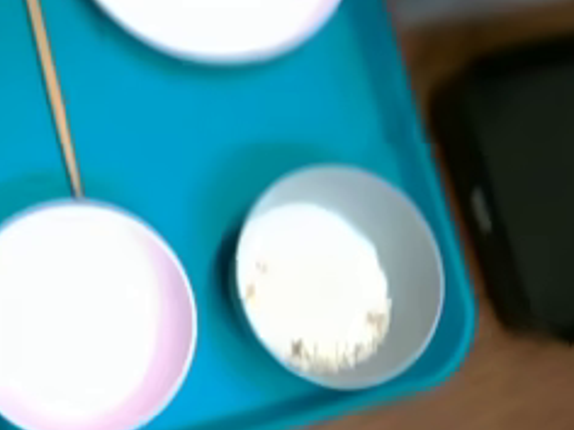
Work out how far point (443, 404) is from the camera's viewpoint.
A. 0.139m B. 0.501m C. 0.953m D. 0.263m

B

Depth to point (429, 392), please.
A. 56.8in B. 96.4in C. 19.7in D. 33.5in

C

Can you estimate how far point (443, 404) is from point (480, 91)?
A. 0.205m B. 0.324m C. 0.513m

A

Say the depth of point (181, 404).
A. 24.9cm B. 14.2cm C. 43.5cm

C

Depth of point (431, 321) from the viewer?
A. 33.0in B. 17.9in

B

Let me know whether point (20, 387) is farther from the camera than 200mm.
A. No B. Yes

B

